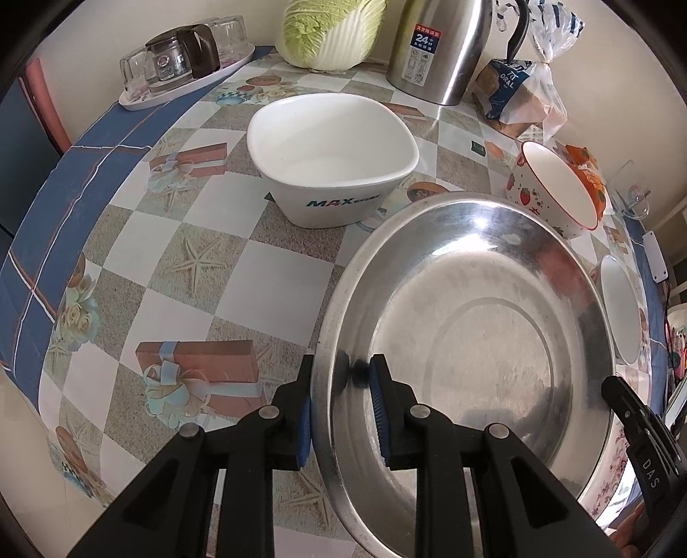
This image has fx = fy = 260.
- i need the depth for the spot at <252, 313>
a. 0.167 m
b. 0.099 m
c. 0.280 m
- a
- i need the depth for the spot at <221, 162>
a. 0.074 m
b. 0.210 m
c. 0.125 m
- b
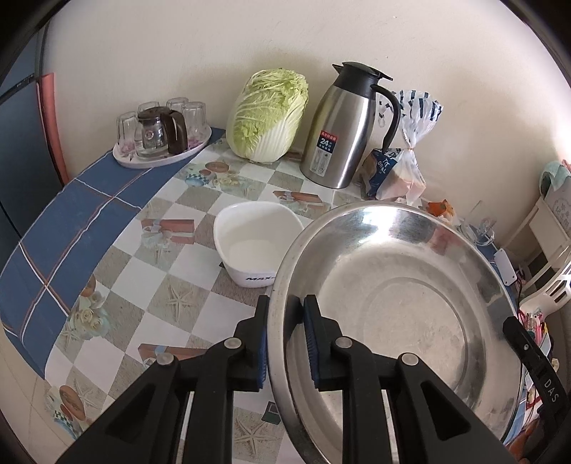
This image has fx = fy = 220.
- i need the depth for the spot at <416, 256>
a. 0.115 m
b. 0.180 m
- b
- i need the depth for the spot at <179, 241>
a. 0.300 m
b. 0.177 m
c. 0.105 m
- a
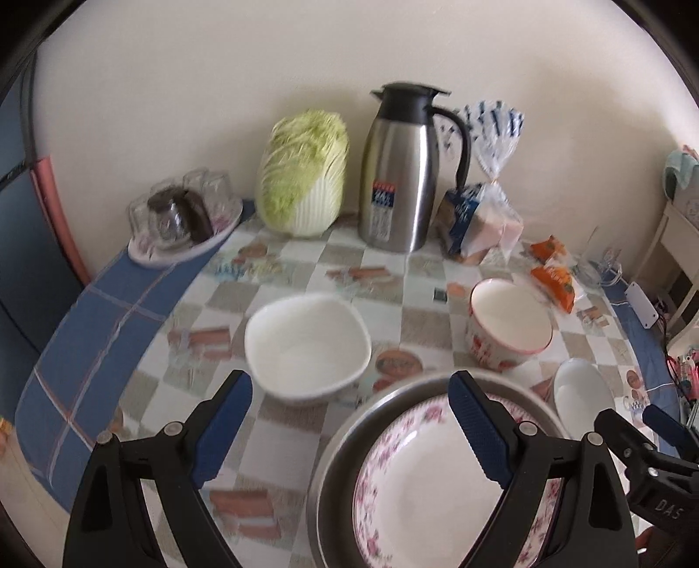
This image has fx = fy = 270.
- i need the depth for the spot at <190, 380>
a. 0.849 m
b. 0.260 m
c. 0.470 m
- b
- i need the depth for the spot at <348, 394>
a. 0.427 m
b. 1.099 m
c. 0.266 m
d. 0.685 m
- c
